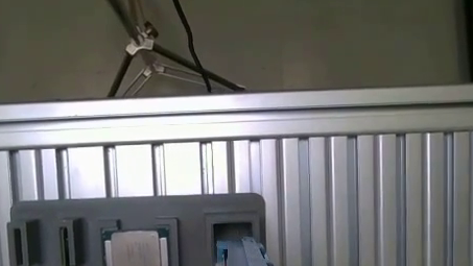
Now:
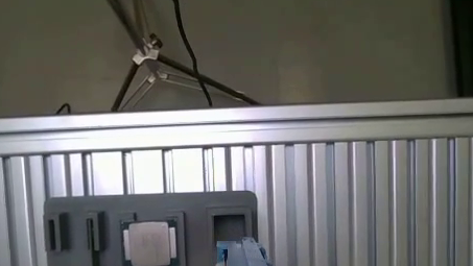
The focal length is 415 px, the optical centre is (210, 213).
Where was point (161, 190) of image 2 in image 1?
[150, 192]
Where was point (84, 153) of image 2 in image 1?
[58, 149]
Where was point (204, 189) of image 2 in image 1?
[201, 191]
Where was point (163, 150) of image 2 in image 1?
[153, 145]
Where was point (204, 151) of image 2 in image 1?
[201, 146]
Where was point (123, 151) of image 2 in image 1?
[106, 146]
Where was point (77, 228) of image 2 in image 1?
[50, 239]
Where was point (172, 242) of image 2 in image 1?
[164, 255]
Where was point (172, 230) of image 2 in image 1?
[164, 240]
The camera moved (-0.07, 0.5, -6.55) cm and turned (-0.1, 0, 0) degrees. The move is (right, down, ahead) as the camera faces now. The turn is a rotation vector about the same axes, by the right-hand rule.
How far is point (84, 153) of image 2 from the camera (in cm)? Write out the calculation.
In image 1: (58, 149)
Lens distortion: small
With the camera's turn undone = (58, 149) rotated by (0.1, 0, 0) degrees = (58, 148)
Parallax in x = 58 - 84 = -26 px
Pixels from centre = 58 - 210 = -152 px
Depth = (focal length * move right - pixels from centre * move ahead) / parallax = (415 * (-0.07) - (-152) * (-6.55)) / (-26) = (-29.05 - 995.6) / (-26) = -1024.65 / (-26) = 39.4 cm
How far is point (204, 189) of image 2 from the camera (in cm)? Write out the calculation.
In image 1: (201, 191)
Lens distortion: small
With the camera's turn undone = (201, 191) rotated by (0.1, 0, 0) degrees = (201, 190)
Parallax in x = 201 - 204 = -3 px, too small to triangulate
Depth by eye ≈ 40.3 cm
